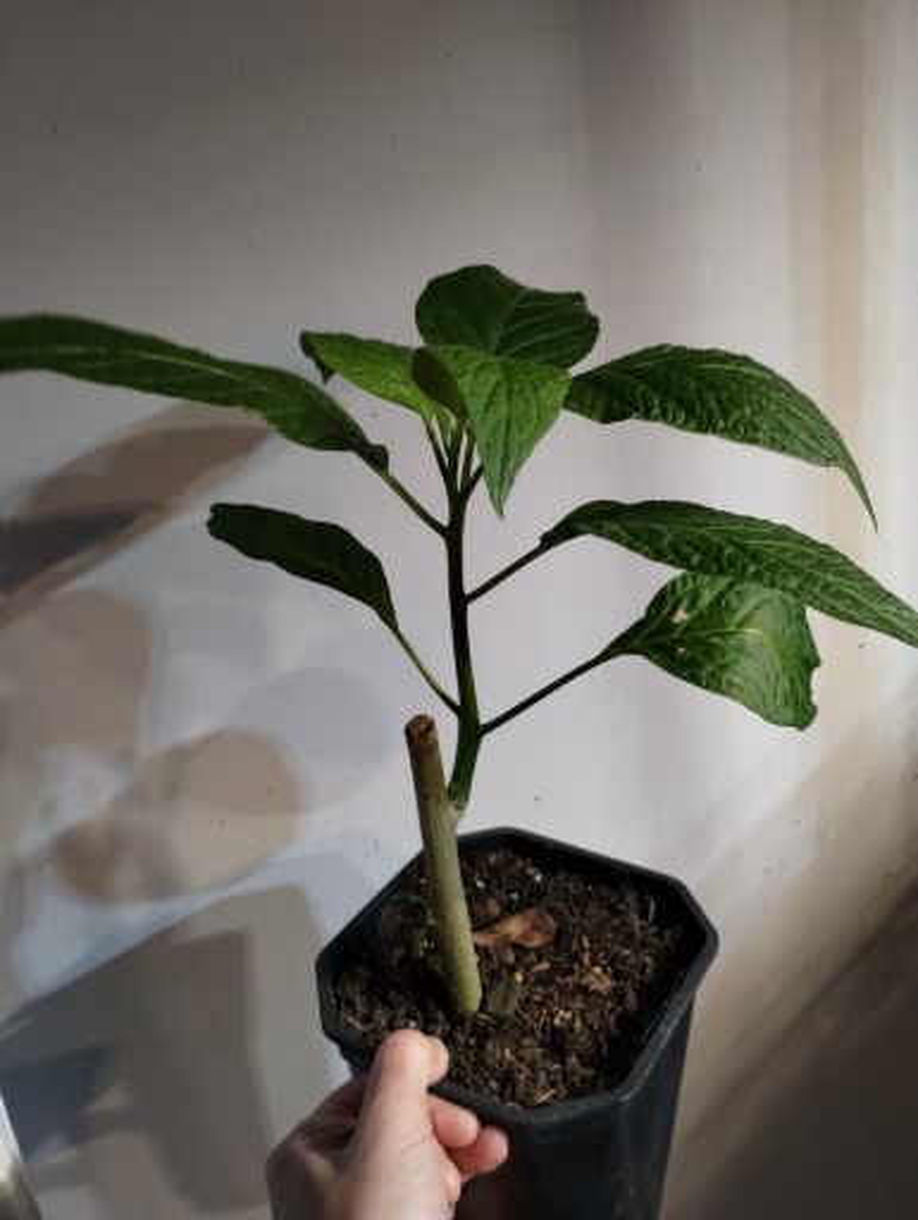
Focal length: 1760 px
The estimated distance from the plant stem located at (461, 658) to the dried leaf fragment located at (518, 930) is 12 cm.
The camera is separated from the green leaf located at (714, 403) by 47 cm.
Relative to the camera, the plant stem located at (461, 658) sits at a depth of 53 cm.
